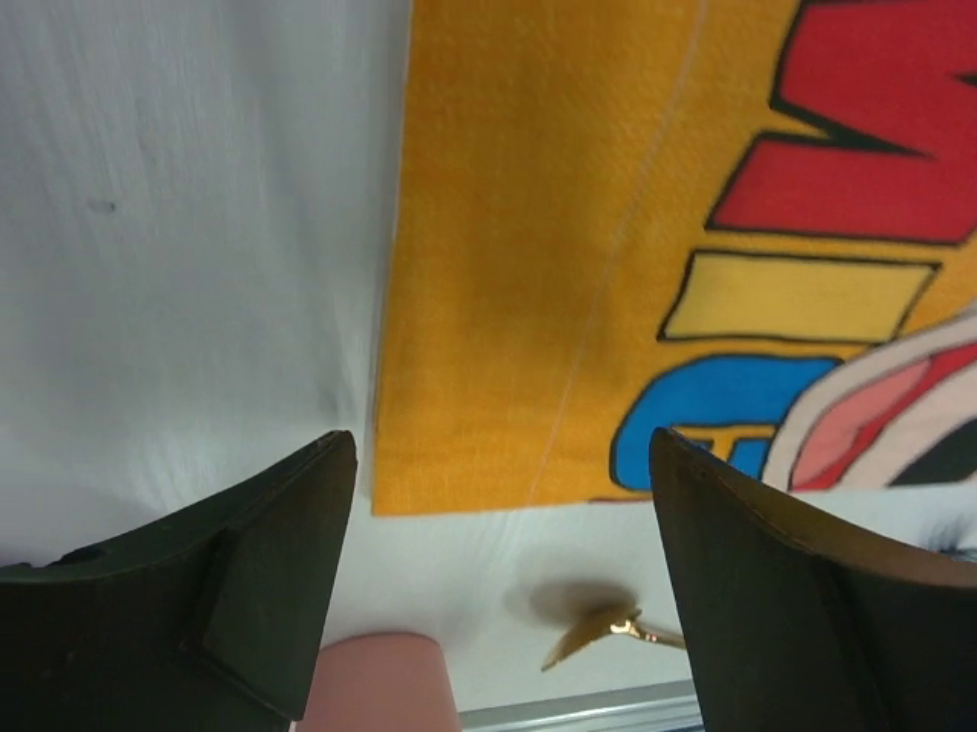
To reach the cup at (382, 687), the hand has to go left.
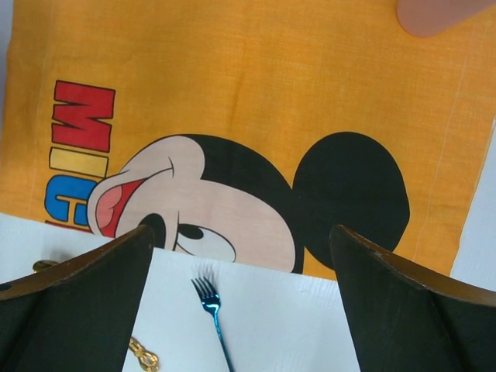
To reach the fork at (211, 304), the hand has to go left.
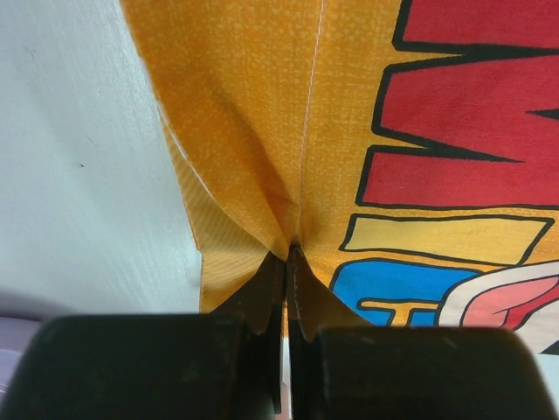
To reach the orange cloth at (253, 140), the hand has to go left.
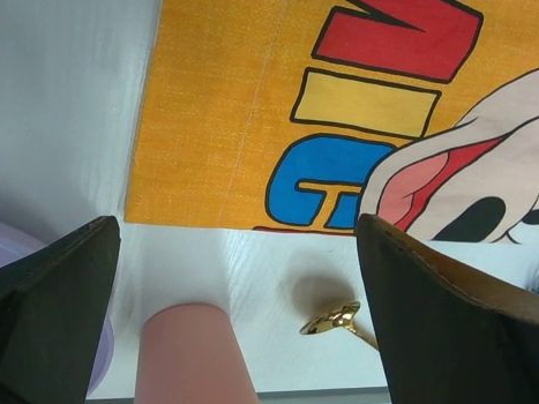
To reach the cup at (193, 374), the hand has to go left.
